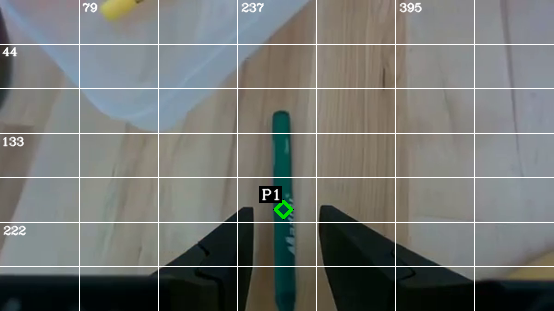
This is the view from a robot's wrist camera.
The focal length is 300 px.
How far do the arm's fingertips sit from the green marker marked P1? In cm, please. 1.5 cm.
